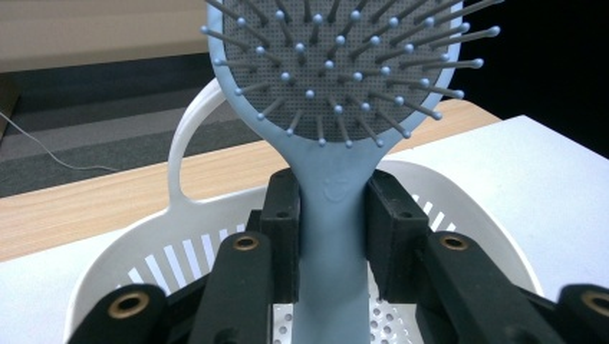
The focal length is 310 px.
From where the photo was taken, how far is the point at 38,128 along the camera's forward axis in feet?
4.97

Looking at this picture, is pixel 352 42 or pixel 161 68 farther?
pixel 161 68

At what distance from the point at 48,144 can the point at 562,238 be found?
6.004ft

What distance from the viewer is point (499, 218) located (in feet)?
0.90

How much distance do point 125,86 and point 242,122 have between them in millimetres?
826

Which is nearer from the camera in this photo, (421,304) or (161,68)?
(421,304)

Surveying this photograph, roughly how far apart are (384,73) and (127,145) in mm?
1628

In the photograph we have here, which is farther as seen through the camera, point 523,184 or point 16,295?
point 523,184

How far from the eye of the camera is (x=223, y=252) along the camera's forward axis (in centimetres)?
6.7

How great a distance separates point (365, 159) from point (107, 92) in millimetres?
2155

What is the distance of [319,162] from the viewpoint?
88 mm

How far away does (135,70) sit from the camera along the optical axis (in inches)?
80.98

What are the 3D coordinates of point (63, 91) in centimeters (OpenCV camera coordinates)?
(-140.3, -47.7, 179.9)

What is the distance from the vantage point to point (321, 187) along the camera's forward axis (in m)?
0.09

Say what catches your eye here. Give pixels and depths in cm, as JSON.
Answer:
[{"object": "brush", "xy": [338, 86], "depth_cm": 8.1}, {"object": "basket", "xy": [460, 215], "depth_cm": 15.3}]

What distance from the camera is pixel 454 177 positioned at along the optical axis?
0.31 m

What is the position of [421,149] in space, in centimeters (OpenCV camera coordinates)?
(13.1, -2.6, 35.0)

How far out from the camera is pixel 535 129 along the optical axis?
392 mm
